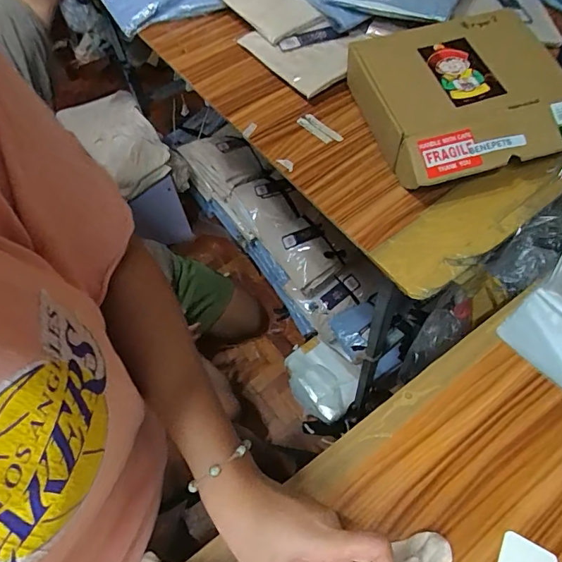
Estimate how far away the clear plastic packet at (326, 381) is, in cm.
129.7
